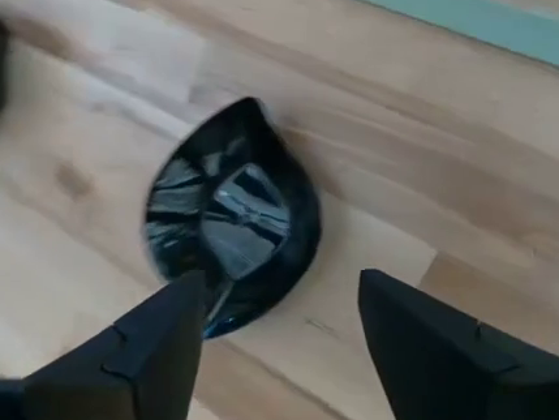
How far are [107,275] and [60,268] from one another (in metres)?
0.04

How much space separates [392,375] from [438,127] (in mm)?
120

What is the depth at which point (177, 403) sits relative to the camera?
0.255 feet

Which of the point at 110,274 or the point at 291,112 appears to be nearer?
the point at 291,112

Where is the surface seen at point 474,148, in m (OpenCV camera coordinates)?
(0.077, -0.025, 0.173)

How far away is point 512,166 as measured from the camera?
6.64 inches

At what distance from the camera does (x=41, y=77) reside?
10.33 inches

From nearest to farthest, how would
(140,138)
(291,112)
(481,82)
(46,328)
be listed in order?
1. (481,82)
2. (291,112)
3. (140,138)
4. (46,328)

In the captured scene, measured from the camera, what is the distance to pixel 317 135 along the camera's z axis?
0.20 m

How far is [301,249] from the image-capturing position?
0.17m

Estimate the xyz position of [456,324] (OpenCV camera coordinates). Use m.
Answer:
(0.030, 0.020, 0.075)

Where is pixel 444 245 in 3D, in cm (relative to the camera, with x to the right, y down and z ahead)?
(6.7, 1.5, 17.8)

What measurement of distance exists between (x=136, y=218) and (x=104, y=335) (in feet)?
0.58

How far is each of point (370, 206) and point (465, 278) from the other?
0.156ft

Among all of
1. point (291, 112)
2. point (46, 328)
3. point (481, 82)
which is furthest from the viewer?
point (46, 328)

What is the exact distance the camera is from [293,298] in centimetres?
20.3

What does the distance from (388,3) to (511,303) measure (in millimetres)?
132

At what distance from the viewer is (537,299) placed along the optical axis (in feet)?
0.55

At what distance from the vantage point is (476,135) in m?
0.17

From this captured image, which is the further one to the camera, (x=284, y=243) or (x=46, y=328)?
(x=46, y=328)

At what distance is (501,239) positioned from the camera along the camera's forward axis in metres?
0.17

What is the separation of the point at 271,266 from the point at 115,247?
11.5 centimetres

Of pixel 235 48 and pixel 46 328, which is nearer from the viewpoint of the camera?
pixel 235 48
